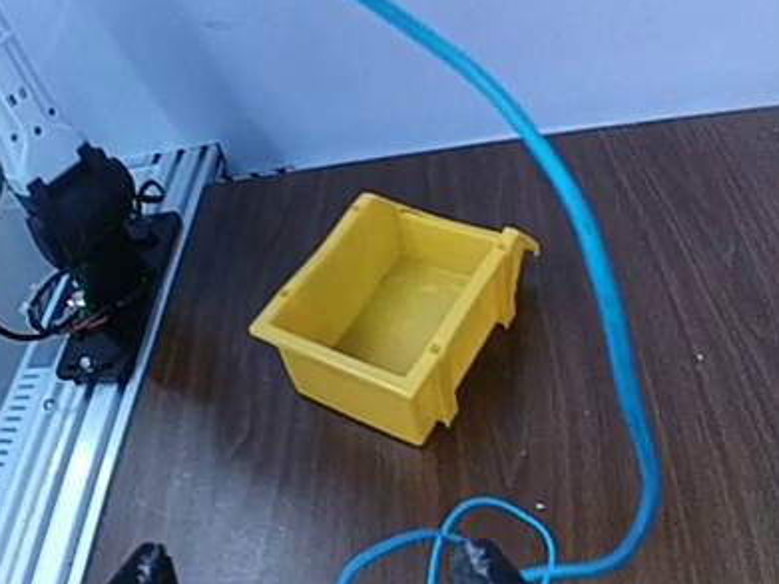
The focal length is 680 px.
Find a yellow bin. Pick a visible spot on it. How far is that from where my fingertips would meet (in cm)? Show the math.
Where the fingertips would meet: pixel (315, 577), depth ~ 9.2 cm
Yellow bin: pixel (385, 317), depth ~ 48.9 cm
Forward = object depth - fingertip depth = 48.9 - 9.2 = 39.7 cm
Right of the fingertips ~ 5.8 cm
Down from the fingertips ~ 2.1 cm
Total distance = sqrt(forward**2 + right**2 + down**2) = sqrt(39.7**2 + 5.8**2 + 2.1**2) = 40.2 cm
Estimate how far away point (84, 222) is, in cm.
49.3
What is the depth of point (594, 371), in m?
0.412
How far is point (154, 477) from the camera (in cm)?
43.8
